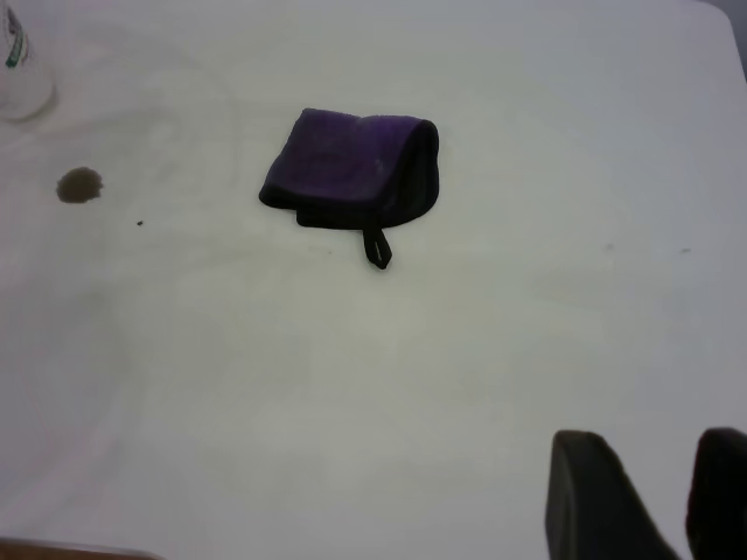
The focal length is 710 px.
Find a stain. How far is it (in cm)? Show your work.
Position in the image: (81, 186)
Edges: (57, 185), (102, 185)
Span in the image = 102 - 57 = 45 px
Real span: about 3.6 cm
Distance from the camera = focal length * real span / span in the image = 710 * 3.6 / 45 = 56.8 cm
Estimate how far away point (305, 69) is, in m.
0.650
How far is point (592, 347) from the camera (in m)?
0.511
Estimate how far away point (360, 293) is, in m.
0.534
